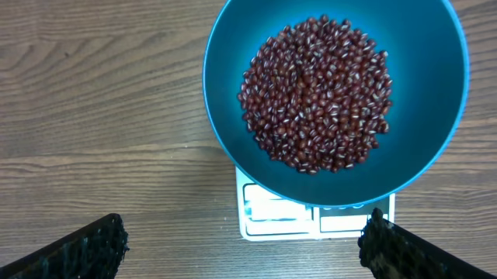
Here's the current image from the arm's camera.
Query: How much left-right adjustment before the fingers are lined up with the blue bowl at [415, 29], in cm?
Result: Right by 11.8 centimetres
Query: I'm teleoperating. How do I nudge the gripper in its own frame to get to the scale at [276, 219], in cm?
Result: Right by 2.8 centimetres, down by 11.1 centimetres and forward by 12.1 centimetres
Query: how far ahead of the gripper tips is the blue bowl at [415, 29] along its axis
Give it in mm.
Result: 124 millimetres
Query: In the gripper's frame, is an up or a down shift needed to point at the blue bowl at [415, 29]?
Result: Up
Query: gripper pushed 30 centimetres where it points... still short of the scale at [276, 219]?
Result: No
